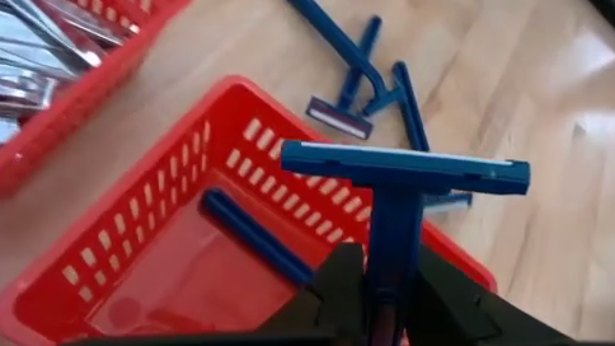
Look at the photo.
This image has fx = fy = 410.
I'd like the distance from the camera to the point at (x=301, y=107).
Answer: 9.8 in
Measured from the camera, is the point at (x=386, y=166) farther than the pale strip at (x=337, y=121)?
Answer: no
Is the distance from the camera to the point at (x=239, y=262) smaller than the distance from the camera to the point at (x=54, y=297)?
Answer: no
